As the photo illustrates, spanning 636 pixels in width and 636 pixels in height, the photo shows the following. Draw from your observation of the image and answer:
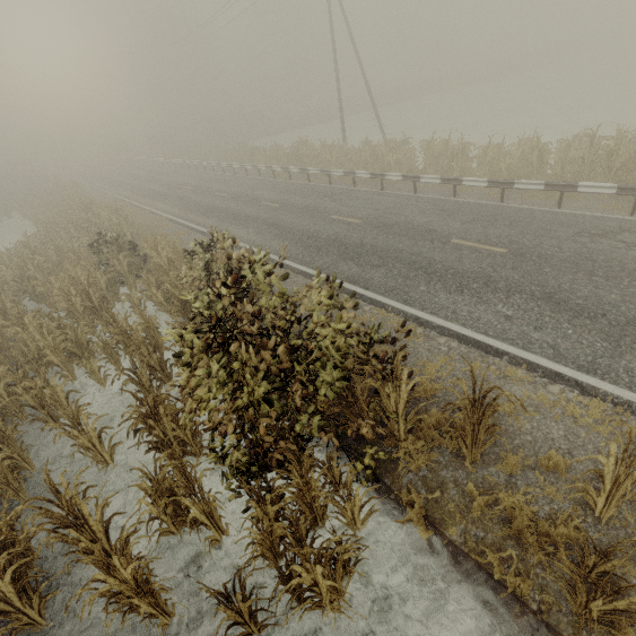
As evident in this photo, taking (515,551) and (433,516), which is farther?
(433,516)

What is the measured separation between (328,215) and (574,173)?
9311 millimetres

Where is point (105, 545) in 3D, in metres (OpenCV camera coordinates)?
(-3.12, 3.35, 5.14)

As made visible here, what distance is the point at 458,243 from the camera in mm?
11319

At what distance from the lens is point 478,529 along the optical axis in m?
4.87

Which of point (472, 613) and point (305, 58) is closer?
point (472, 613)

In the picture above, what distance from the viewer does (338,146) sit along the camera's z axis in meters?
23.2

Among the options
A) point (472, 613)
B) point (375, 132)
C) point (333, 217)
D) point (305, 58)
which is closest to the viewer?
point (472, 613)

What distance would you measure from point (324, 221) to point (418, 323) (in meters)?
8.08

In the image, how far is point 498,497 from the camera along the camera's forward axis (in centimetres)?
510

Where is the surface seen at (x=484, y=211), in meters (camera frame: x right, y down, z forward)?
(5.92, -3.76, 13.14)

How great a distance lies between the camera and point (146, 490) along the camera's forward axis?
5117mm

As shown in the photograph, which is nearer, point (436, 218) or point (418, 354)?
point (418, 354)

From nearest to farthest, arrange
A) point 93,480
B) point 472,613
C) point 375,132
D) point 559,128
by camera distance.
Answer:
point 472,613 → point 93,480 → point 559,128 → point 375,132

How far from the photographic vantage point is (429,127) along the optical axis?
3355 cm

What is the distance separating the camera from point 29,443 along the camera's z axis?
8324 millimetres

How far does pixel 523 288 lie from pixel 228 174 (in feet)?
86.2

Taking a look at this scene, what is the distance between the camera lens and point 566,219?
1141 cm
